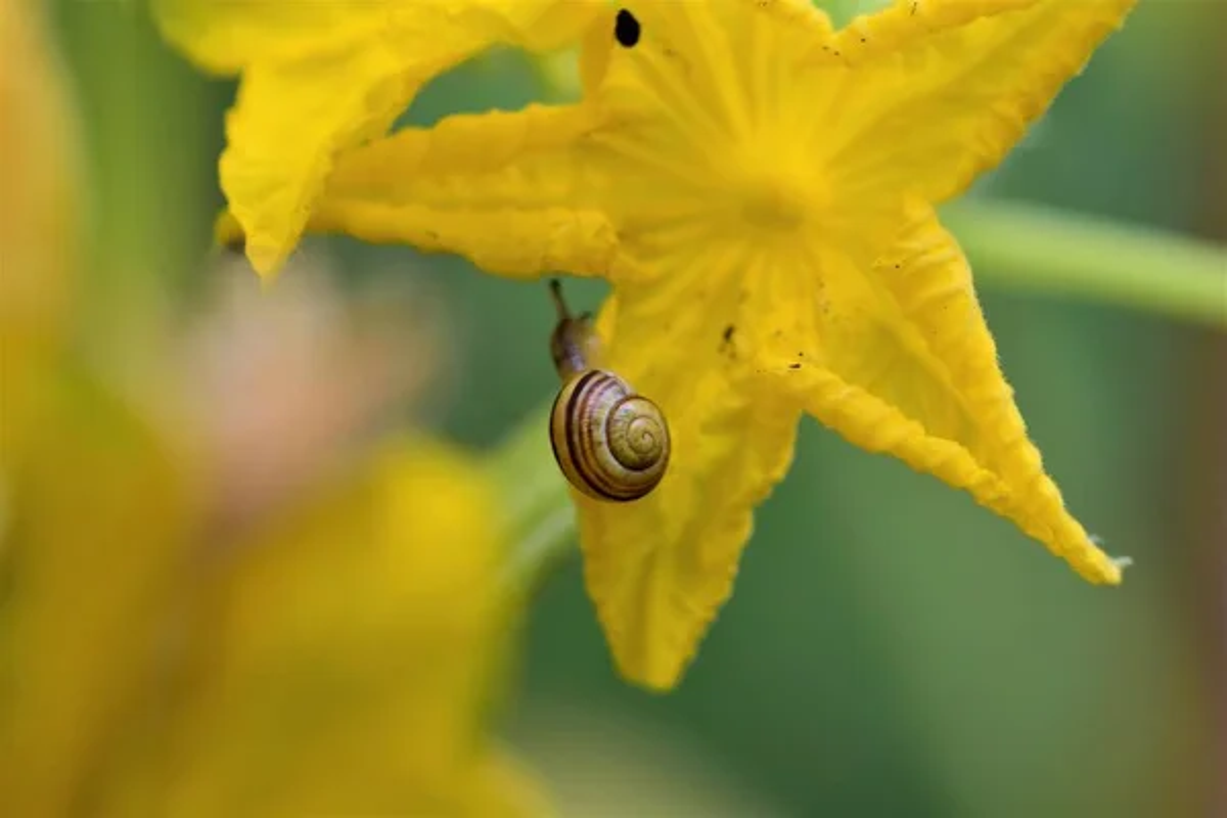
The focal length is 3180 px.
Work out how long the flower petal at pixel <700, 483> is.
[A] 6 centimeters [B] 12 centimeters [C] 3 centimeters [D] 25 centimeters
C
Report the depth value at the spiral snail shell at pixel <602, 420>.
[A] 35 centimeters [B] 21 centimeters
B
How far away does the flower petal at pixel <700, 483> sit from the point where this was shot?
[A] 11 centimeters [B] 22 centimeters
B
